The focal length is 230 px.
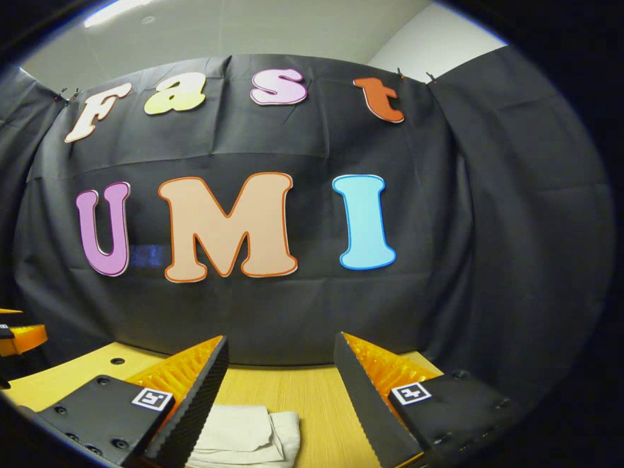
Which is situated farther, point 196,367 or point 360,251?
point 360,251

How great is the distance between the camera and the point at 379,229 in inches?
25.11

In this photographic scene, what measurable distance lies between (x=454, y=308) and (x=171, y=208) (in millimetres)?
986

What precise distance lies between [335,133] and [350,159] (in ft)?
0.364

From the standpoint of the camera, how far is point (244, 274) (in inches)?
22.33

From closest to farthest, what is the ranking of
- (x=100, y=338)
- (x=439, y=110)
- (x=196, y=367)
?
(x=196, y=367), (x=100, y=338), (x=439, y=110)

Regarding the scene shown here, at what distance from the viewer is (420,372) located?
0.282 feet

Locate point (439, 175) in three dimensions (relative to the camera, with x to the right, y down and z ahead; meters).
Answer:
(0.458, -0.235, 0.691)

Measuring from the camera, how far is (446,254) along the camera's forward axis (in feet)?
2.183

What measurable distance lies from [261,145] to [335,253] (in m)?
0.411

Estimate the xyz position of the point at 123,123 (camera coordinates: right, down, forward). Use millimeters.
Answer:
(-653, -475, 506)

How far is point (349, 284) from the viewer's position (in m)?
0.604

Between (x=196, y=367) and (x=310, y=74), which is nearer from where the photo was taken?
(x=196, y=367)

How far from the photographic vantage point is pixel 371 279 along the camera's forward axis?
618 millimetres

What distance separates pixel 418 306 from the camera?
24.29 inches

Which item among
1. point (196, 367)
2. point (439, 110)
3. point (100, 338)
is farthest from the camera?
point (439, 110)

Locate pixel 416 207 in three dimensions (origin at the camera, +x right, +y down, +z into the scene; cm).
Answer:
(33.0, -9.5, 65.5)

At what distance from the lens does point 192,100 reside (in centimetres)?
57.7

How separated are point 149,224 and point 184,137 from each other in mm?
319

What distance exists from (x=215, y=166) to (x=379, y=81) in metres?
0.773

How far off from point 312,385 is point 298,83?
1.099 meters

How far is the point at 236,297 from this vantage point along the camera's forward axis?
562mm
